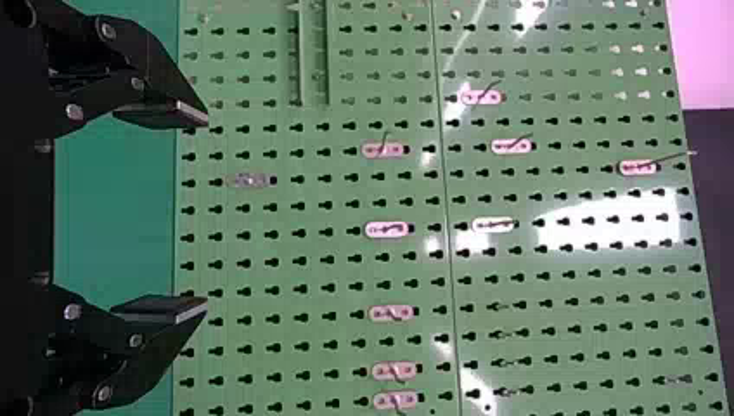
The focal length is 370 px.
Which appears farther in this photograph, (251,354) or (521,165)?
(521,165)

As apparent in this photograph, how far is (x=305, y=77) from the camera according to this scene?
2.611 feet

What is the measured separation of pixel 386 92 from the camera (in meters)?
0.801

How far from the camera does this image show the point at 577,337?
2.519ft

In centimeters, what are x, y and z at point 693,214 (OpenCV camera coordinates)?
(71.0, 0.8, 80.3)

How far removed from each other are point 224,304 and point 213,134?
346mm

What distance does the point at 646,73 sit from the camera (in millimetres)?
836

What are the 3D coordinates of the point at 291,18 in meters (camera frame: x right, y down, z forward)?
(-0.161, -0.417, 0.806)

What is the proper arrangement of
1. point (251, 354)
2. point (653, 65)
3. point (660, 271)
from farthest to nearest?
1. point (653, 65)
2. point (660, 271)
3. point (251, 354)

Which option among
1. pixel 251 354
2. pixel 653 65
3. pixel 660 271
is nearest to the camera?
pixel 251 354

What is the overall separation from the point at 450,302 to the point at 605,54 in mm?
656

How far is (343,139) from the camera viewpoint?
0.783m

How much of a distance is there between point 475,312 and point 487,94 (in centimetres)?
46.6

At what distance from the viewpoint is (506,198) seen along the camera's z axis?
0.812 meters

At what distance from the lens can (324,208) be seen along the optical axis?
2.585 ft

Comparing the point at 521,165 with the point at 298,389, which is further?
the point at 521,165

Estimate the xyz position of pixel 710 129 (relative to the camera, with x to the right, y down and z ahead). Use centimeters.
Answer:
(84.3, -19.9, 90.7)

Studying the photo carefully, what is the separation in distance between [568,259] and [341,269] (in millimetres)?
475

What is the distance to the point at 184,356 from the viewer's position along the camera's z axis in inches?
28.67

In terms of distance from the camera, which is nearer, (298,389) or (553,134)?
(298,389)

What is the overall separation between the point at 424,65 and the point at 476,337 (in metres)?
0.585

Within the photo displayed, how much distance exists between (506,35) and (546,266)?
0.511 meters

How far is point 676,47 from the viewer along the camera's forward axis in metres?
0.988
